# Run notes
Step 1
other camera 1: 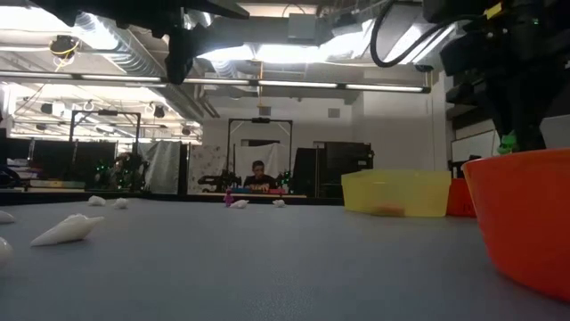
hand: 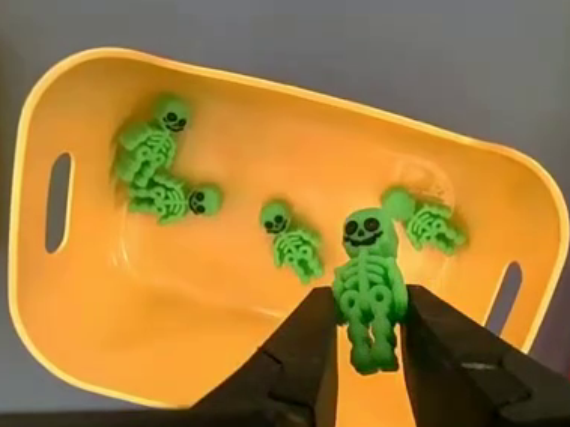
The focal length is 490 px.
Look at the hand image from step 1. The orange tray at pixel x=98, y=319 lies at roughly 17 centimeters from the camera.
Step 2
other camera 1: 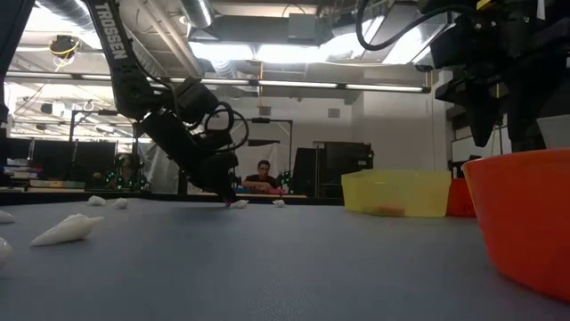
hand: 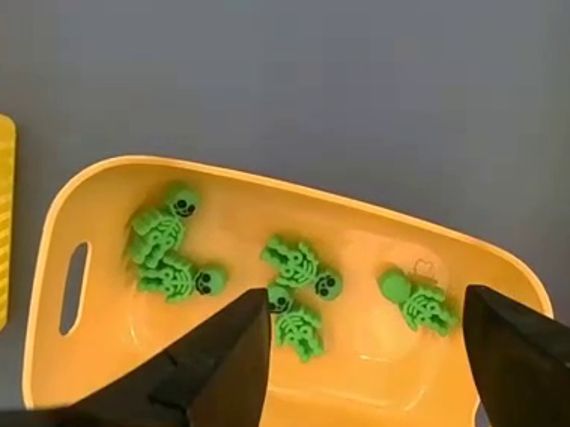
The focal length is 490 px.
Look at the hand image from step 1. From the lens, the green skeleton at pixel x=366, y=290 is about 10 centimeters away.
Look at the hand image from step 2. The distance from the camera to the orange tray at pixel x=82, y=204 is 15 centimeters.
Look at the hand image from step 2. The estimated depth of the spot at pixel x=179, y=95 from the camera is 19 centimeters.
